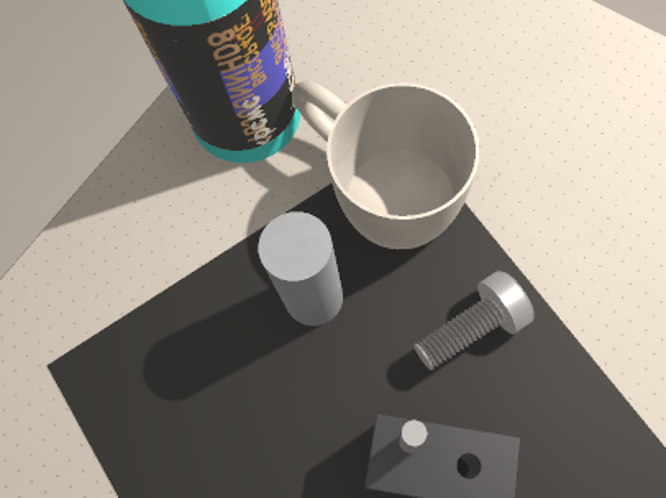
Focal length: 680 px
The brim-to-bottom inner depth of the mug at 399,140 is 2 inches.
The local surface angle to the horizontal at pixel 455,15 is 0 degrees.
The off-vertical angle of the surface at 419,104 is 2 degrees.
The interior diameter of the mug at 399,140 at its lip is 3 inches.
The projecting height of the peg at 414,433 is 2 inches.
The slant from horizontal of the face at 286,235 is 0 degrees.
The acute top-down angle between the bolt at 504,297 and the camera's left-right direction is 32 degrees.
